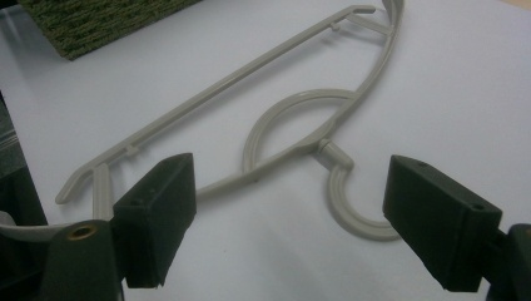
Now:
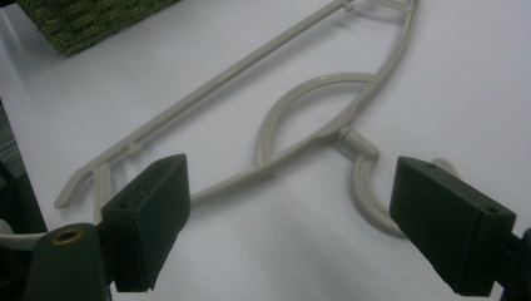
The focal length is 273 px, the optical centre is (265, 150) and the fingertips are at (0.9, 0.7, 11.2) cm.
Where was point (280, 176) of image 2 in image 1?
[265, 181]
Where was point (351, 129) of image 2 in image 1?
[329, 141]
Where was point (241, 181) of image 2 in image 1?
[228, 184]
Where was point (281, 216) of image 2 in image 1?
[263, 217]
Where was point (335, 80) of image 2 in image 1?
[318, 96]
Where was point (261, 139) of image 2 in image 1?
[248, 147]
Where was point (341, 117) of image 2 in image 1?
[321, 129]
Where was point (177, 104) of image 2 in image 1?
[172, 111]
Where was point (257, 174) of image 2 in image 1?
[243, 179]
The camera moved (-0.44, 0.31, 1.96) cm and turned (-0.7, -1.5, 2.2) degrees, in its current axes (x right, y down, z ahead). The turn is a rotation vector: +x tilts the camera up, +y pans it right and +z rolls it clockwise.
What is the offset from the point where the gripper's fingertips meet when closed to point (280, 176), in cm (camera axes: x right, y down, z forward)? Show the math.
Same point in image 1: (265, 181)
Lens distortion: small
Without the rotation = (265, 181) rotated by (0.7, 1.5, -2.2) degrees = (273, 177)
Parallax in x = 273 - 280 = -7 px, too small to triangulate
Depth by eye ≈ 18.3 cm
Right of the camera = (x - centre x) × depth / focal length = (280 - 265) × 18.3 / 273 = 1.0 cm
Down from the camera = (y - centre y) × depth / focal length = (176 - 150) × 18.3 / 273 = 1.7 cm
Offset = (right, down, depth) - fingertips = (1.0, 1.7, 18.3) - (0.9, 0.7, 11.2) = (0.1, 1.0, 7.1) cm
Between the fingers? no
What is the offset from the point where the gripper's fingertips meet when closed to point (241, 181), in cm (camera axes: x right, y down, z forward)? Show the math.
Same point in image 1: (228, 184)
Lens distortion: small
Without the rotation = (228, 184) rotated by (0.7, 1.5, -2.2) degrees = (237, 182)
Parallax in x = 237 - 241 = -4 px, too small to triangulate
Depth by eye ≈ 17.7 cm
Right of the camera = (x - centre x) × depth / focal length = (241 - 265) × 17.7 / 273 = -1.6 cm
Down from the camera = (y - centre y) × depth / focal length = (181 - 150) × 17.7 / 273 = 2.0 cm
Offset = (right, down, depth) - fingertips = (-1.6, 2.0, 17.7) - (0.9, 0.7, 11.2) = (-2.5, 1.3, 6.5) cm
Between the fingers? no
